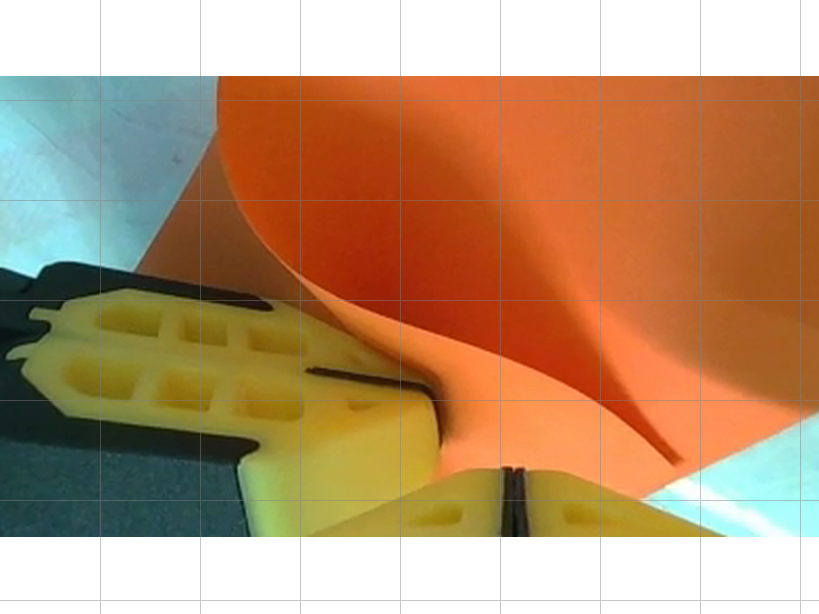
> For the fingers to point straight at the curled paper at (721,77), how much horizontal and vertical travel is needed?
Right by 0.9 in, up by 1.8 in
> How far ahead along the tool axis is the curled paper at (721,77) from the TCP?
0.8 in
